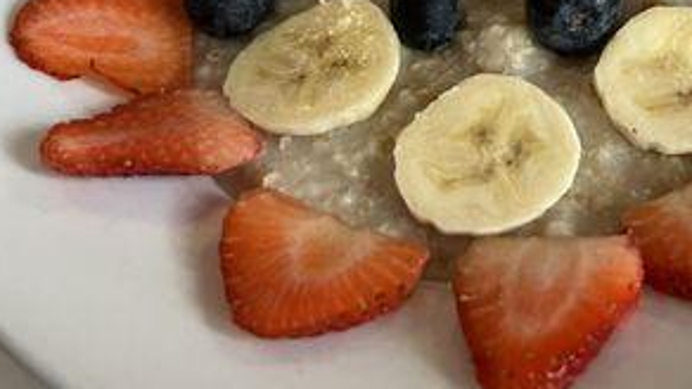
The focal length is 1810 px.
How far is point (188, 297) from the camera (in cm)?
30.1
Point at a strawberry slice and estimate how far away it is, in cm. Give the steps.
Location: (155, 138)
Edge pixels: (41, 148), (254, 131)
Span in the image = sqrt((254 - 41)^2 + (148 - 131)^2) = 214 px
Actual span ≈ 3.8 cm
Depth = focal length * actual span / span in the image = 1810 * 3.8 / 214 = 32.1 cm
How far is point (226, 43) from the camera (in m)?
0.34
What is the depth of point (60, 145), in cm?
31.4
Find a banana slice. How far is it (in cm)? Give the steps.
Location: (487, 155)
Edge pixels: (399, 186), (572, 126)
Span in the image = sqrt((572 - 399)^2 + (186 - 126)^2) = 183 px
Actual span ≈ 3.2 cm
Depth = focal length * actual span / span in the image = 1810 * 3.2 / 183 = 31.7 cm
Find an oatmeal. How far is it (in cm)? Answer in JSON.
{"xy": [515, 50], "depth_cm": 33.7}
